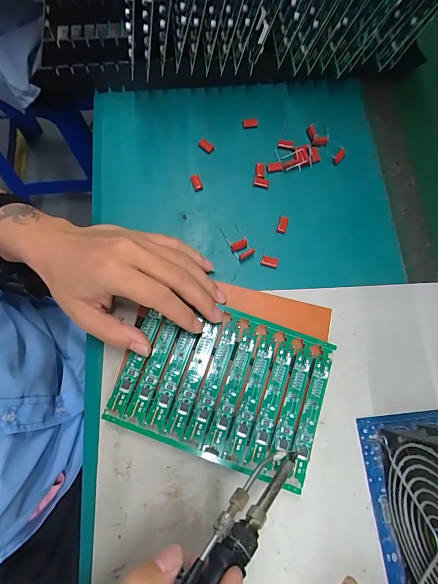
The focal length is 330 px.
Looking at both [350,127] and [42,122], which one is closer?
[350,127]

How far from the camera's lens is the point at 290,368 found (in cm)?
28.1

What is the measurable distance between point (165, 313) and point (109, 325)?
1.87 inches

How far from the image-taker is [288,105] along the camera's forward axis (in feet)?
1.180

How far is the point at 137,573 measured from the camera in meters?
0.188

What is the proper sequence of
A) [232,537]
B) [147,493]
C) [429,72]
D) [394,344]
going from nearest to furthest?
1. [232,537]
2. [147,493]
3. [394,344]
4. [429,72]

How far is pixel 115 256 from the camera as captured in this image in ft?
0.827

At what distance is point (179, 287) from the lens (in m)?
0.263

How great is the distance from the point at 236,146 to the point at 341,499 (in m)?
0.342

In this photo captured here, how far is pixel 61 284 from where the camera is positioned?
267 mm

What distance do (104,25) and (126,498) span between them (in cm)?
49.5

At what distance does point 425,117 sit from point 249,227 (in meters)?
0.268

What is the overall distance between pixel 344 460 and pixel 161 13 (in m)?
0.421

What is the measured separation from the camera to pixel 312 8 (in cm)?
30.5

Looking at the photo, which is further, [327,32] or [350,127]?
[350,127]

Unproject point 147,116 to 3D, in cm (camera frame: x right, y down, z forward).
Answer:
(-7.6, -18.7, 35.2)

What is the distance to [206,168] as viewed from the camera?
0.342m

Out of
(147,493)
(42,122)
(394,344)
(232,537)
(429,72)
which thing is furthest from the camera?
(42,122)

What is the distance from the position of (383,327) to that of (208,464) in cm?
19.6

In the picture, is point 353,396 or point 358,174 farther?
point 358,174

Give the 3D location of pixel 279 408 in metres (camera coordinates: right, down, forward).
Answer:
(0.050, 0.096, 0.271)

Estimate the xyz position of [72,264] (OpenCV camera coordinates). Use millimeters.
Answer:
(-118, -22, 265)

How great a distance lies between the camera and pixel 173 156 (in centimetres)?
34.3
